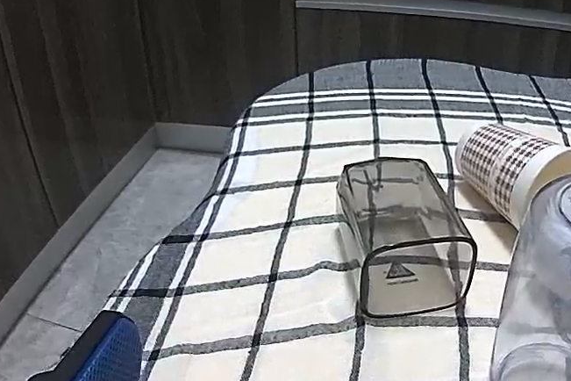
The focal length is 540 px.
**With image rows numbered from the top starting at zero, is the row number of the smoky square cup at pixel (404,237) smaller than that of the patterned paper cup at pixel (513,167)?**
No.

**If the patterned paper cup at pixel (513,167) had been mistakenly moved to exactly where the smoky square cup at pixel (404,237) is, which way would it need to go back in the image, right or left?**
Right.

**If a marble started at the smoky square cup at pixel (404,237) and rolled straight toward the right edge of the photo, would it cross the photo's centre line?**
No.

